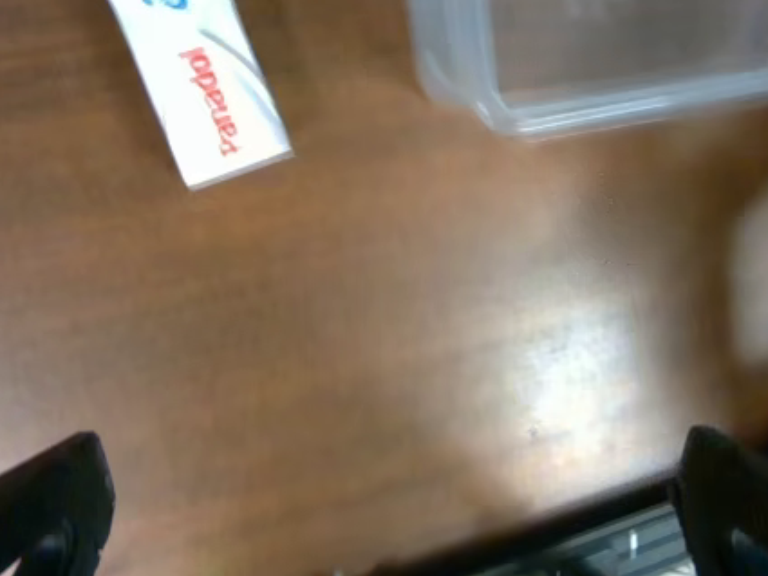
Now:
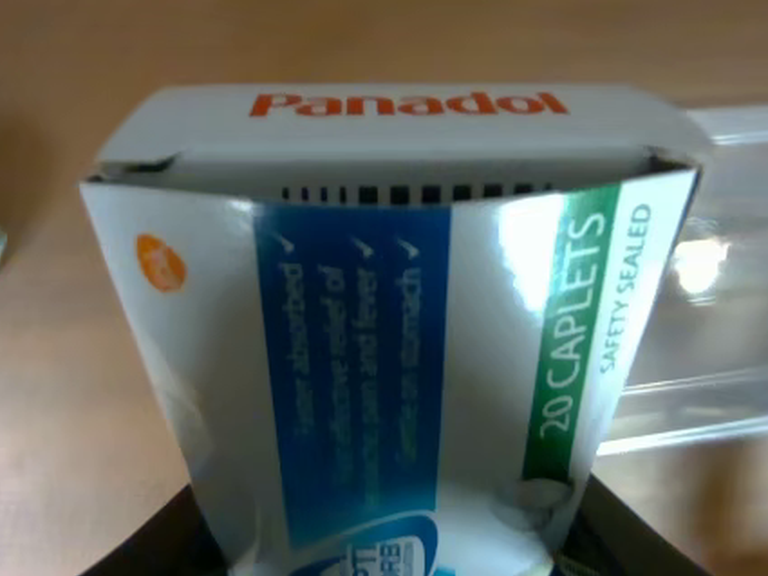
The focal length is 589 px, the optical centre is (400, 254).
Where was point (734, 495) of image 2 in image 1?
[738, 294]
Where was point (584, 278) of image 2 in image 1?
moved
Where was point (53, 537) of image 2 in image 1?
[24, 387]
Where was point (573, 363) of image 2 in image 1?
moved
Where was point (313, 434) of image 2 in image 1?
moved
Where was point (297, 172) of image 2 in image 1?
out of view
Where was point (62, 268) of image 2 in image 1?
[12, 40]
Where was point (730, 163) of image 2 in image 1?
out of view
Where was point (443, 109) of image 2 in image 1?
out of view
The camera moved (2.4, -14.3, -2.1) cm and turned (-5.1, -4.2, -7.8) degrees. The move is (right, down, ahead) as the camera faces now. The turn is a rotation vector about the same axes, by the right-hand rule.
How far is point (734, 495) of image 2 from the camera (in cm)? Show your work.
Same point in image 1: (738, 294)
Lens distortion: small
With the camera's turn undone = (738, 294) rotated by (5.1, 4.2, 7.8) degrees = (790, 293)
Parallax in y = 293 − 495 = -202 px
Pixels from centre = 293 − 254 = 39 px
Depth = (focal length × move down − pixels from centre × move ahead) ÷ parallax = (589 × (-14.3) − 39 × (-2.1)) ÷ (-202) = (-8422.7 − (-81.9)) ÷ (-202) = -8340.8 ÷ (-202) = 41.3 cm
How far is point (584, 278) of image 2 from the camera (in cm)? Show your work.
Same point in image 1: it moved, so can't triangulate
Estimated depth ≈ 5.1 cm
